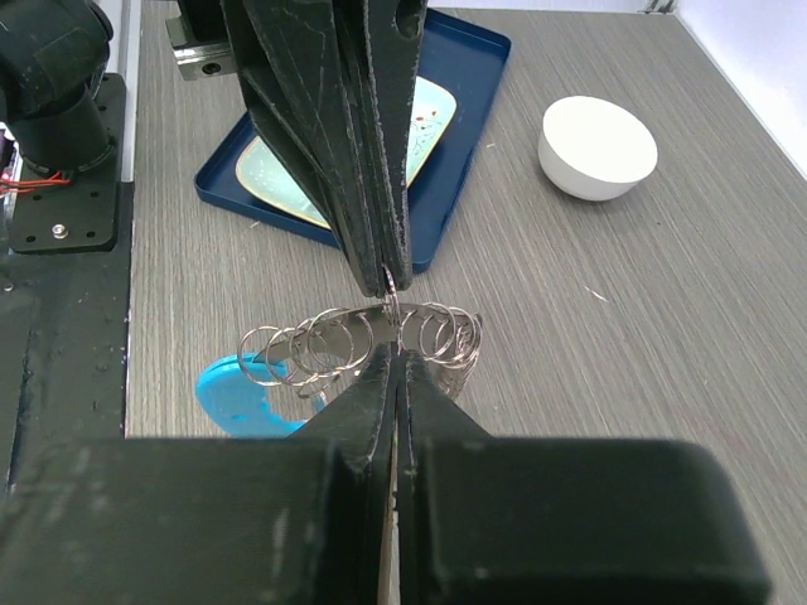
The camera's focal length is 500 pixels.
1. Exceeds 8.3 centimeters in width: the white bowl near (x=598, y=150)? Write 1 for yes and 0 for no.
1
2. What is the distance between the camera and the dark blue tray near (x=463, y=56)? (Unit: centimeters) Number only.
56.5
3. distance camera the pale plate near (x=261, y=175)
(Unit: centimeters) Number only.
41.0
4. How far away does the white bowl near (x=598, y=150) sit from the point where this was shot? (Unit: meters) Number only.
0.484
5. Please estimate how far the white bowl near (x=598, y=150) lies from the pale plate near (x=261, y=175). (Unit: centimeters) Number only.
32.1
